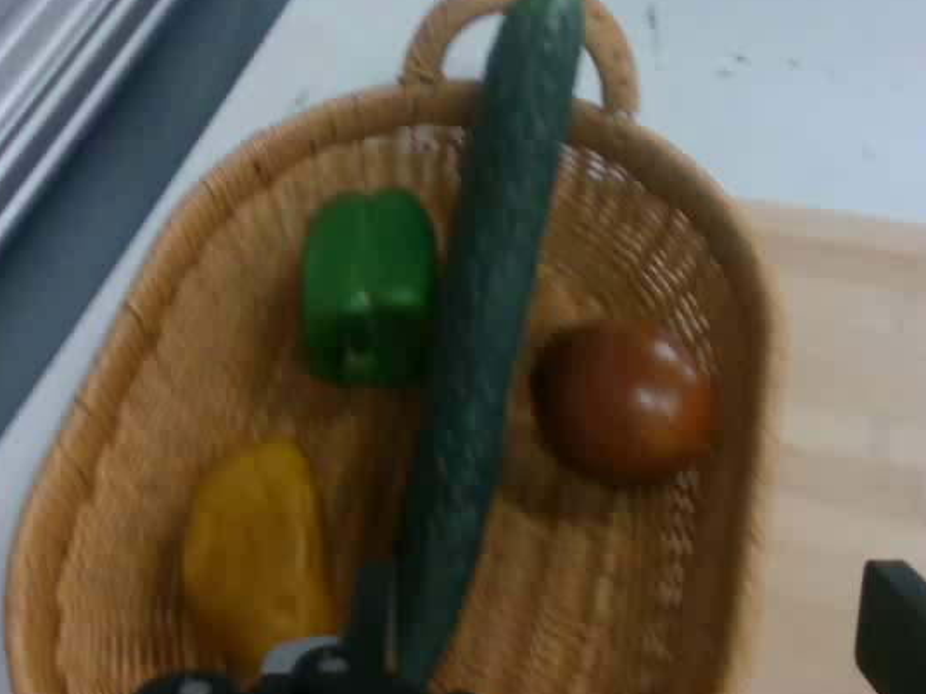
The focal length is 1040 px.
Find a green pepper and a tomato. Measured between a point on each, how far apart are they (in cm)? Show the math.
Green pepper: pixel (367, 282), depth ≈ 43.4 cm
Tomato: pixel (626, 399), depth ≈ 40.8 cm
Difference in the image plane ≈ 11.4 cm
Depth difference = 43.4 - 40.8 = 2.6 cm
Distance = √(difference in the image plane² + depth difference²) = √(11.4² + 2.6²) = 11.7 cm
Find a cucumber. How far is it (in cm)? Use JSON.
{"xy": [481, 334], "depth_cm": 40.8}
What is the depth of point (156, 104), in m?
0.663
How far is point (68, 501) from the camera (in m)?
0.399
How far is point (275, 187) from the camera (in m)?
0.485
